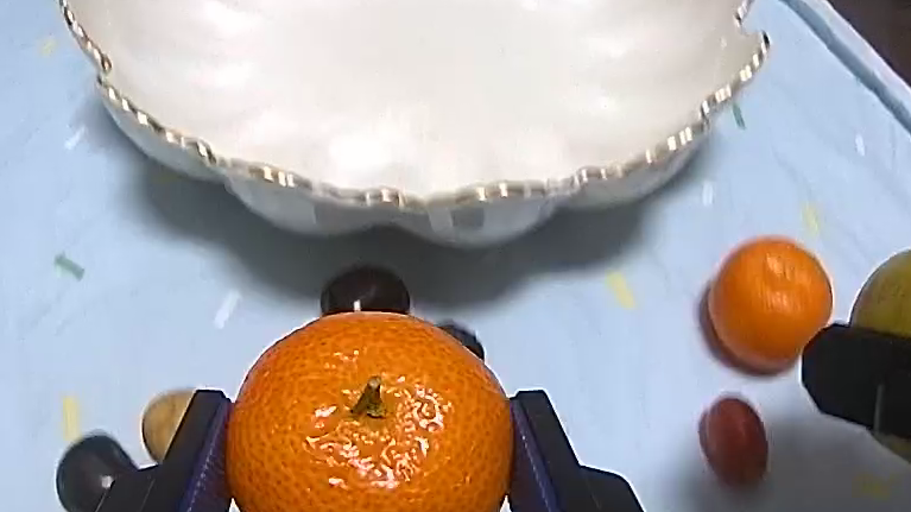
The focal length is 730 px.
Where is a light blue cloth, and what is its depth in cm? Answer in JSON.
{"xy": [36, 279], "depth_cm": 25.2}
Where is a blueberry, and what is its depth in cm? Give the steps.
Pixel: (360, 285)
Edge pixels: (322, 290), (406, 288)
Size in pixels = sqrt((406 - 322)**2 + (290 - 288)**2) = 84 px
Physical size ~ 2.7 cm
Depth = focal length * physical size / size in pixels = 730 * 2.7 / 84 = 23.5 cm
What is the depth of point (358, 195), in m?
0.199
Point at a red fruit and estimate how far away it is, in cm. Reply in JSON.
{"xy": [729, 430], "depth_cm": 19.6}
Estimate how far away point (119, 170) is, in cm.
28.5
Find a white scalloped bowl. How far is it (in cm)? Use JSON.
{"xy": [459, 38], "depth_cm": 32.7}
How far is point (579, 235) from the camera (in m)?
0.260
